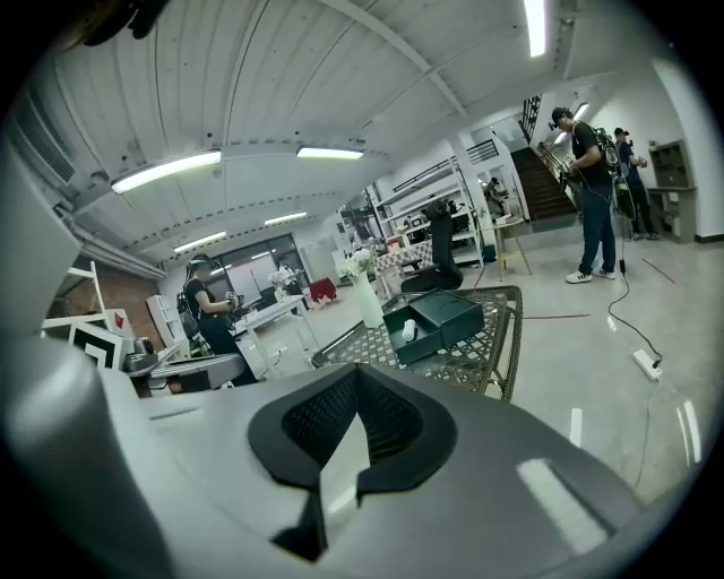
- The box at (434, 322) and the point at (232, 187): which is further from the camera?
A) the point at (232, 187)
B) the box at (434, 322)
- A
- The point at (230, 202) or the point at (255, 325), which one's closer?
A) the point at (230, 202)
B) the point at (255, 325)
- B
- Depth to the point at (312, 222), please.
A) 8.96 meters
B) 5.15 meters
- B
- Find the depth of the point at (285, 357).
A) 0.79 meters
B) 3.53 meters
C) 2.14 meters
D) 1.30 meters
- C
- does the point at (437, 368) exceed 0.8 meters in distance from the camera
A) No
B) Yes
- A
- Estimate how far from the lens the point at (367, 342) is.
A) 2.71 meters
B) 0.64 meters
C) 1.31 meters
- B
